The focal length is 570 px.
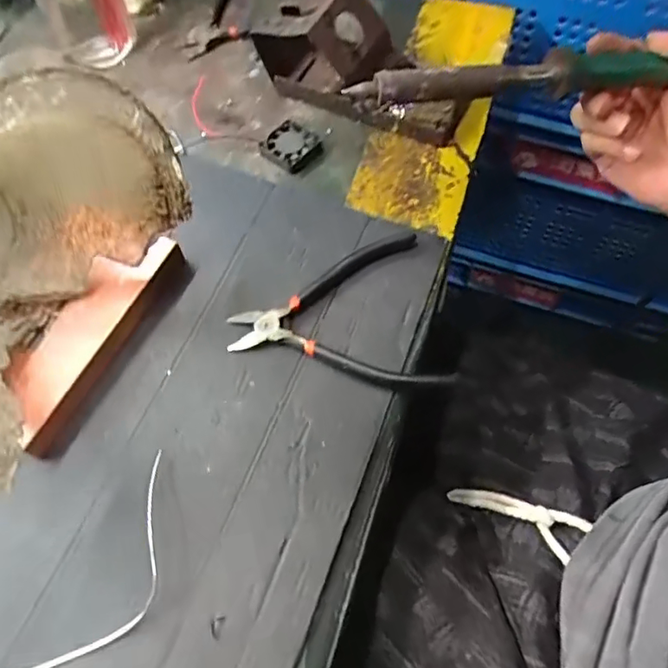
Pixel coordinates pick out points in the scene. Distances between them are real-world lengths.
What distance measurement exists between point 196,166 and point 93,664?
352 mm

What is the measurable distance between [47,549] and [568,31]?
64.8 centimetres

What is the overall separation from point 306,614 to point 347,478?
79 mm

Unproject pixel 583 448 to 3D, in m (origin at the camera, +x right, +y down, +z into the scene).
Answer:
(0.200, 0.092, 0.454)

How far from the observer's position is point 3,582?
32.3 cm

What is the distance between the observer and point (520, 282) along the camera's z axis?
3.137ft

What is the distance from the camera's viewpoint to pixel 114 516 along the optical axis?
0.344m

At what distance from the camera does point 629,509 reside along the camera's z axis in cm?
39.6

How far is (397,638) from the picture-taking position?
0.372 meters

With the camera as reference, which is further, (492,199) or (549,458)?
(492,199)

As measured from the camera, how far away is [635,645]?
0.328 metres

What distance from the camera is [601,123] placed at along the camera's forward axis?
0.387 meters

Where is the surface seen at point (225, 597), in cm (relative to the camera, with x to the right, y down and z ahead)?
(-6.1, 14.8, 31.9)

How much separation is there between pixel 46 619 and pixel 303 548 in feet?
0.482

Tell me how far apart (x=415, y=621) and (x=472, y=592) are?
4.2 cm

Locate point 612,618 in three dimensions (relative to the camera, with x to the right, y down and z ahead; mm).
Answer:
(170, 173, 346)

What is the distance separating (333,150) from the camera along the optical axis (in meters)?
0.482

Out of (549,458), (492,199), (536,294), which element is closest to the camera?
(549,458)

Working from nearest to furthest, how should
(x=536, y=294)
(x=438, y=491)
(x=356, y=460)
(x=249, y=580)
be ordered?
(x=249, y=580) → (x=356, y=460) → (x=438, y=491) → (x=536, y=294)

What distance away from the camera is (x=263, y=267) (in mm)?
428

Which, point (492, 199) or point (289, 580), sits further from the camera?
point (492, 199)

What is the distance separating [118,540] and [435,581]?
0.686 ft

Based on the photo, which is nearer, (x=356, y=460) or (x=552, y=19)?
(x=356, y=460)
